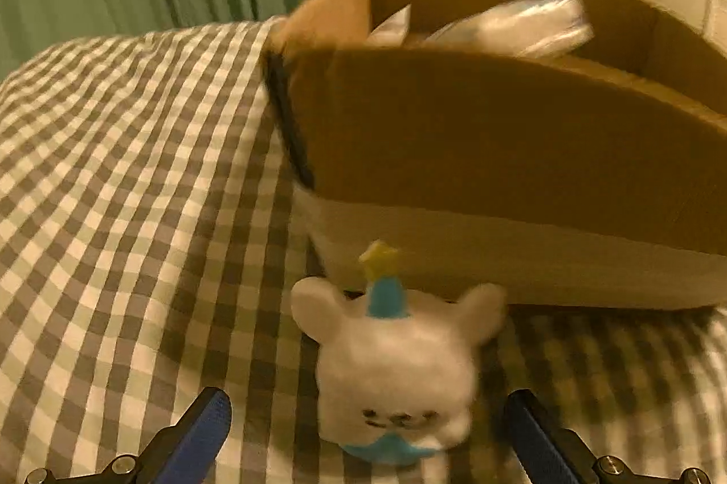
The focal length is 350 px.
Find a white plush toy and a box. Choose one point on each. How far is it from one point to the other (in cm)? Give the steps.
White plush toy: at (397, 370), depth ≈ 7.8 cm
Box: at (625, 172), depth ≈ 6.2 cm
Difference across the image ≈ 7.0 cm
Depth difference = 7.8 - 6.2 = 1.6 cm
Distance = sqrt(difference across the image^2 + depth difference^2) = sqrt(7.0^2 + 1.6^2) = 7.2 cm
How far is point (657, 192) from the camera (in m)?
0.06
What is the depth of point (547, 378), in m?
0.12
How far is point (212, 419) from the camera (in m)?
0.09
